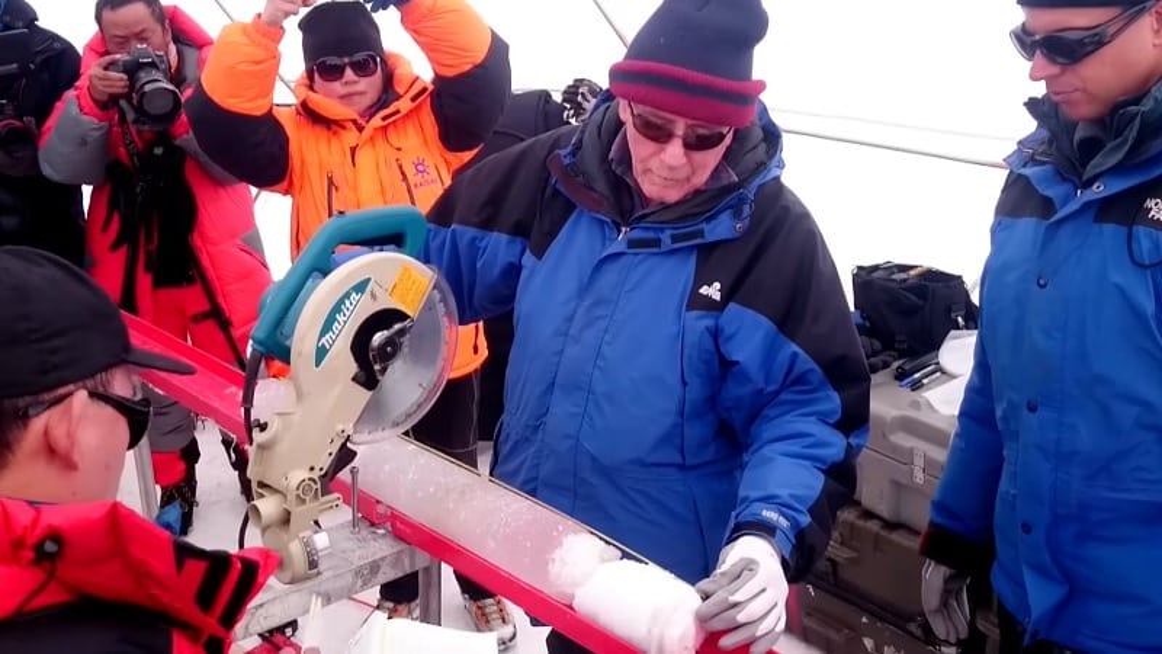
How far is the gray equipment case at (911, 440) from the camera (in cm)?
236.7
